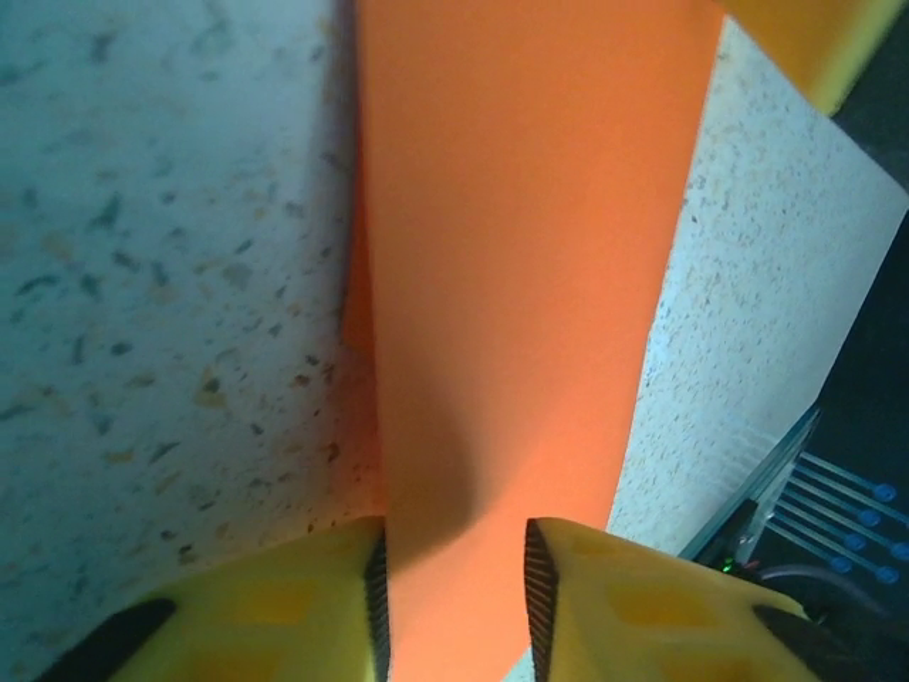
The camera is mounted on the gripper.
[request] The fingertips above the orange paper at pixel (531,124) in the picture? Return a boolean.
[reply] False
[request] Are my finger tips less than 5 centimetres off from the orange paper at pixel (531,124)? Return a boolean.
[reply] False
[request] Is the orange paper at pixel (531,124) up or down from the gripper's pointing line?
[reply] Up
